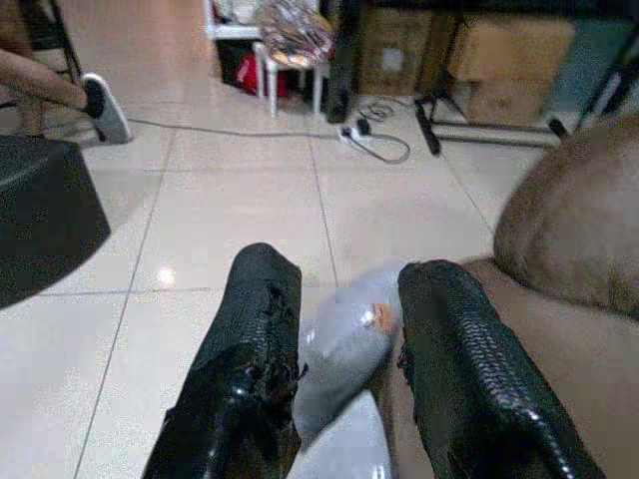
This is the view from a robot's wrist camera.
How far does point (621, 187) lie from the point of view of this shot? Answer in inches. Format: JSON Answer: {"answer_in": 21.9}
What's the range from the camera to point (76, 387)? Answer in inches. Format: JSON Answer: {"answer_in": 35.4}
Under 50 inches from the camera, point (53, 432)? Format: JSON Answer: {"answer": true}
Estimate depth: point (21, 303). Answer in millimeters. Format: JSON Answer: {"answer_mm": 1038}
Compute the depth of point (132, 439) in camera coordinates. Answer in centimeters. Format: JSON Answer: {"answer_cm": 82.6}
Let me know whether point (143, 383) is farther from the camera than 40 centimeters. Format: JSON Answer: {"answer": true}
